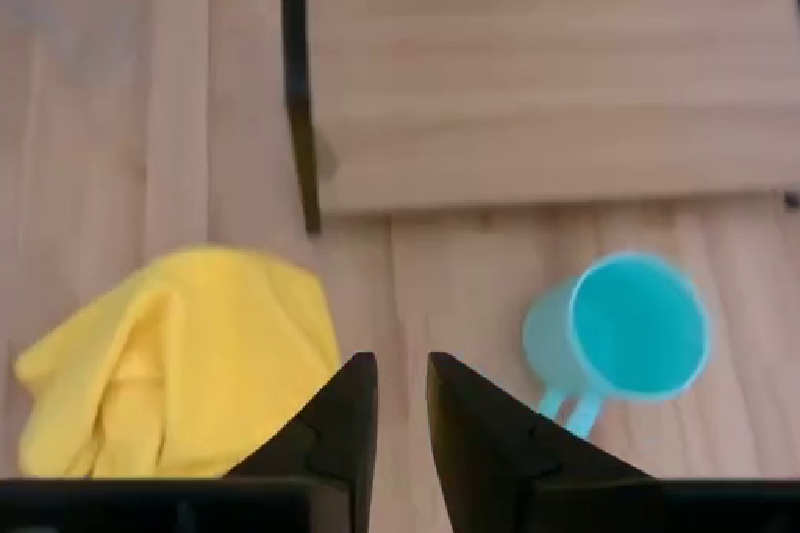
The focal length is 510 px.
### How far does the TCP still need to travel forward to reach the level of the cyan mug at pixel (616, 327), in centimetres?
24.5cm.

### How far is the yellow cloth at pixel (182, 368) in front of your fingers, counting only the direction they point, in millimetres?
179mm.

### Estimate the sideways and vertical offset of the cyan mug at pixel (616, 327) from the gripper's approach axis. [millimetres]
180mm to the right, 106mm down.

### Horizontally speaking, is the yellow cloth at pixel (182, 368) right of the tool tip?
No.

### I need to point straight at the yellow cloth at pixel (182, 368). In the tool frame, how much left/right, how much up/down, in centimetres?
12.1cm to the left, 10.3cm down.

